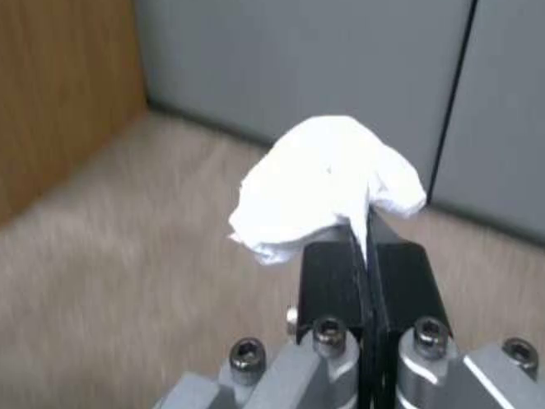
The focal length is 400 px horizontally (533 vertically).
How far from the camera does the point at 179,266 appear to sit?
54.6 cm

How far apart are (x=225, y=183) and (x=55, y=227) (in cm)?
24.4

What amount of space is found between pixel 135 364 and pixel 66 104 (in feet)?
1.19

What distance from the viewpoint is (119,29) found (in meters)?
0.71

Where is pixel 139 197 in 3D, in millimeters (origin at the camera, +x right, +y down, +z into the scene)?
(-202, -8, 645)

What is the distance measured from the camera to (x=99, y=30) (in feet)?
2.22

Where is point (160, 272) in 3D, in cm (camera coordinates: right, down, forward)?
(-14.5, 6.7, 53.9)

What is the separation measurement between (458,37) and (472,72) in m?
0.04

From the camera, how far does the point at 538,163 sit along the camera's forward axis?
0.51 metres

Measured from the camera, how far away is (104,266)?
0.55 m

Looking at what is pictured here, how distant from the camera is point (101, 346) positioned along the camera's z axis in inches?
18.23

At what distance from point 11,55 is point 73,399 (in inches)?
13.82

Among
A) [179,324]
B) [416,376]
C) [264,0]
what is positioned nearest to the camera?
[416,376]

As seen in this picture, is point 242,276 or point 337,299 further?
point 242,276

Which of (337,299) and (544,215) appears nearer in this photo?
(337,299)

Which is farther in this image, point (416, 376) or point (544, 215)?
point (544, 215)

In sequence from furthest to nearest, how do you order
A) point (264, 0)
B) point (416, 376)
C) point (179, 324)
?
point (264, 0) > point (179, 324) > point (416, 376)

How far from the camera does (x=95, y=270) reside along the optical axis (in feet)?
1.78

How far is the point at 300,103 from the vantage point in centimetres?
66.8

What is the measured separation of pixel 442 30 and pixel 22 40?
1.810ft

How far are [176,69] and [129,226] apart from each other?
0.27 meters

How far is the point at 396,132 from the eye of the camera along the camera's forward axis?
60.4cm

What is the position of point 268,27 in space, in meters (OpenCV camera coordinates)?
(-0.004, -0.206, 0.636)
